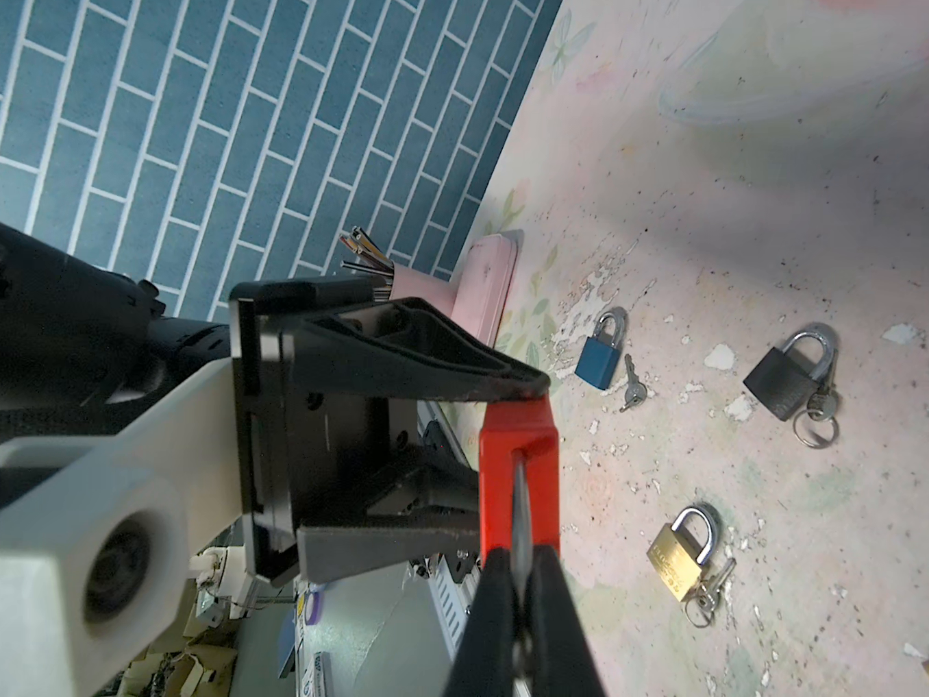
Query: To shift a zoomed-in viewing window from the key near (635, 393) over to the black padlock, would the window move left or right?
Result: Right.
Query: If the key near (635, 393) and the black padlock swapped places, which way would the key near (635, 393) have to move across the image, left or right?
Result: Right.
